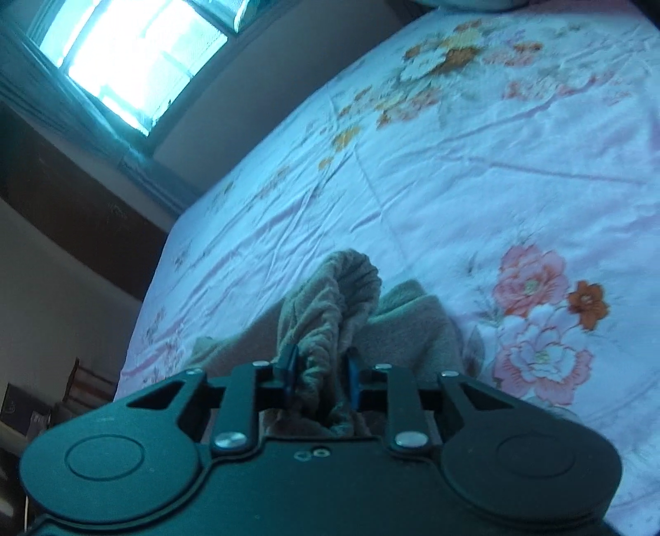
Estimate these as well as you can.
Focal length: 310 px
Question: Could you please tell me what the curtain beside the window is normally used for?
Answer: It is normally used to block light and give privacy.

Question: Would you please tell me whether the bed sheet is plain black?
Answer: No, it isn't.

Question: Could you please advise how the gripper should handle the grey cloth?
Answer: Please keep a firm hold on the bunched fabric and lift it slowly so that it doesn't snag or slip.

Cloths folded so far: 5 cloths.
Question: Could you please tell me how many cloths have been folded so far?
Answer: So far, 5 cloths have been folded.

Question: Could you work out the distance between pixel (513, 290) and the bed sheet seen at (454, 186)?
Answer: About 13.5 centimetres, straight-line.

